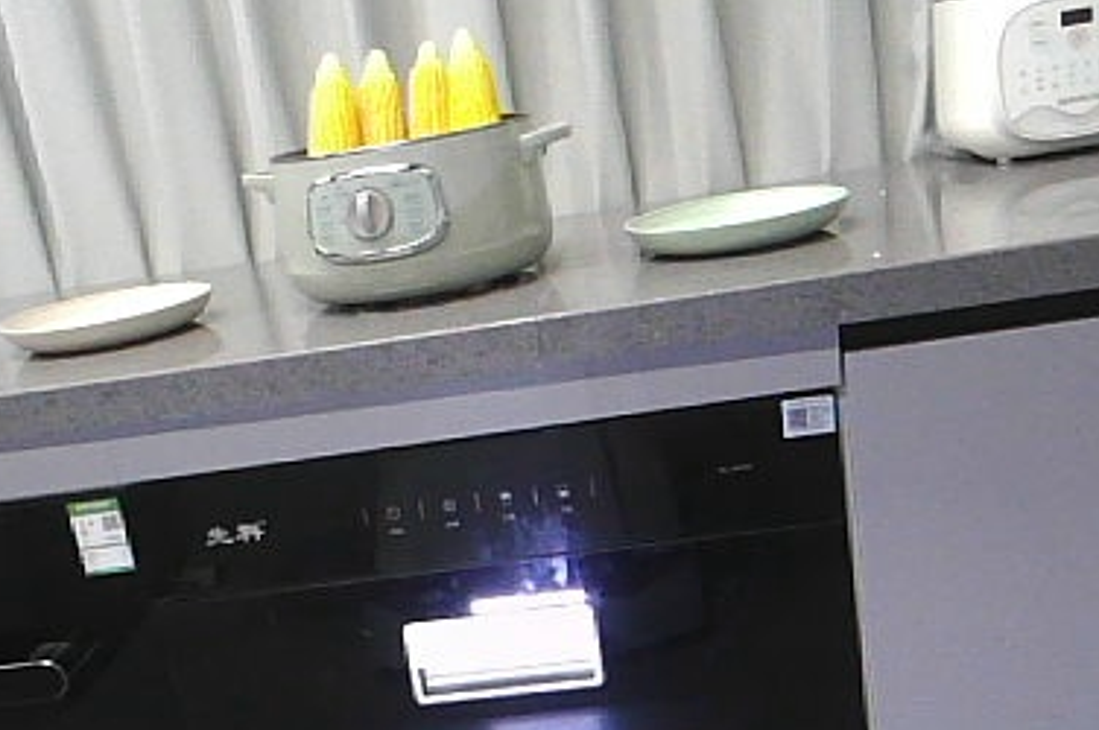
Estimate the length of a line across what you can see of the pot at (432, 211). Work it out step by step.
Real size ≈ 23.4 cm
Opposite edges: (280, 237), (545, 192)
Size in the image = √((545 - 280)² + (237 - 192)²) = 269 px
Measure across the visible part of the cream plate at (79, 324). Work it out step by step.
Real size ≈ 17.5 cm
Opposite edges: (8, 337), (206, 301)
Size in the image = √((206 - 8)² + (337 - 301)²) = 201 px
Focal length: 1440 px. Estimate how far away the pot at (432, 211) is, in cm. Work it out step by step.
Distance = focal length × real size / size in the image = 1440 × 23.4 / 269 = 125.3 cm
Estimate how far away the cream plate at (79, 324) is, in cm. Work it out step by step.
Distance = focal length × real size / size in the image = 1440 × 17.5 / 201 = 125.4 cm
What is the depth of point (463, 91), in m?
1.311
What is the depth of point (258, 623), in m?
1.225
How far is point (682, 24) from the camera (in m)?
1.608
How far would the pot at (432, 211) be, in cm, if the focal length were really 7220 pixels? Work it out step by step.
Distance = focal length × real size / size in the image = 7220 × 23.4 / 269 = 628.1 cm
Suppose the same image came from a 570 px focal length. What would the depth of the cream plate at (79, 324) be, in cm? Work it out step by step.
Distance = focal length × real size / size in the image = 570 × 17.5 / 201 = 49.6 cm
